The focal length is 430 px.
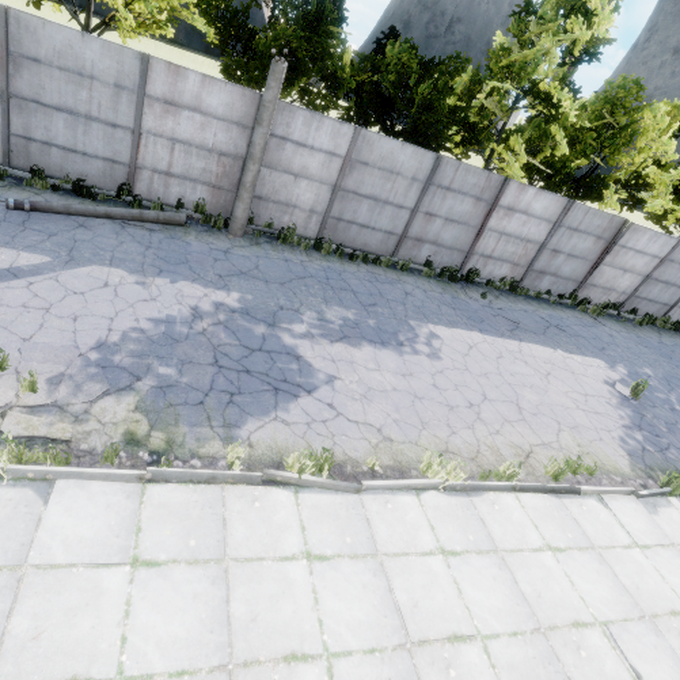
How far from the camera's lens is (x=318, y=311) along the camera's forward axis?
1051 centimetres

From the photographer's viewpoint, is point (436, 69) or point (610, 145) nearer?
point (436, 69)

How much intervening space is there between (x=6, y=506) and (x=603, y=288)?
69.0 ft

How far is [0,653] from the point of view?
371 centimetres

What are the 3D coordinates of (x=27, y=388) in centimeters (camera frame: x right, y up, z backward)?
(-428, -66, -571)

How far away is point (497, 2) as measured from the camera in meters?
69.6

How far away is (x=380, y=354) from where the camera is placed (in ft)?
32.6

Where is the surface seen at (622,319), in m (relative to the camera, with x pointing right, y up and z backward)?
(11.91, 0.94, -19.30)

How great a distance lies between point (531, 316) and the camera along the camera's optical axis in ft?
51.4

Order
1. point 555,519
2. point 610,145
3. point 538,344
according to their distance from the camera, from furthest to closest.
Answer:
point 610,145, point 538,344, point 555,519

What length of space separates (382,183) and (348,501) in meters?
10.4

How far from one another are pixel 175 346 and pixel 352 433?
3.46 m

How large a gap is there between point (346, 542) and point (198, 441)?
2431 mm

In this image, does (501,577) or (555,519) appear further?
(555,519)

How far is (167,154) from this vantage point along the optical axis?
1150 cm

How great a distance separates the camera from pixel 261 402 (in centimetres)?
730

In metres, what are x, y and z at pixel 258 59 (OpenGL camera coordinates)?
(-2.54, 8.68, -12.73)

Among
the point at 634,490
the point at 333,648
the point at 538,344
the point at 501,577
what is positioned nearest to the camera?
the point at 333,648

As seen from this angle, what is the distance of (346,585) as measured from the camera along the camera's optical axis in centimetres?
539

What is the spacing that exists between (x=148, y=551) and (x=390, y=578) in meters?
2.93

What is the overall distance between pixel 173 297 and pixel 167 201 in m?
5.04

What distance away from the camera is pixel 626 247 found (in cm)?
1782

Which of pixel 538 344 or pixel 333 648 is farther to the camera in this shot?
pixel 538 344
